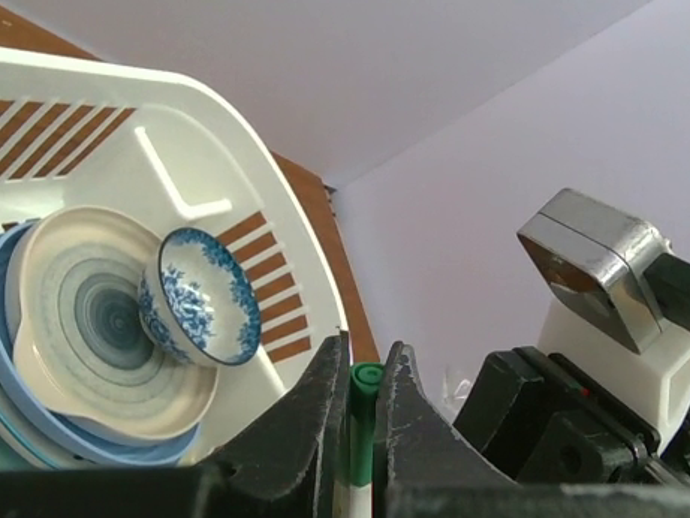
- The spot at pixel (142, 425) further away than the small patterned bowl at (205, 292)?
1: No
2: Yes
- 1
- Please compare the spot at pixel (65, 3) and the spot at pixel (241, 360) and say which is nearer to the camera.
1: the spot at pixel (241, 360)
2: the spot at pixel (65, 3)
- 1
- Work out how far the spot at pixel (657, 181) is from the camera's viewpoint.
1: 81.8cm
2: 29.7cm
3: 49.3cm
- 1
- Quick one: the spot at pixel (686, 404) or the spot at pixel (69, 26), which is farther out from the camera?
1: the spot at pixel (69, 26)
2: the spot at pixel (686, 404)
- 1
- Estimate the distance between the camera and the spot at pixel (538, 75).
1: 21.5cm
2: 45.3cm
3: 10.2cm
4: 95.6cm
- 4
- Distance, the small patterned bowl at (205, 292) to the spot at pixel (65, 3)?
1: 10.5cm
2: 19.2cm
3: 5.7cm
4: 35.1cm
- 4
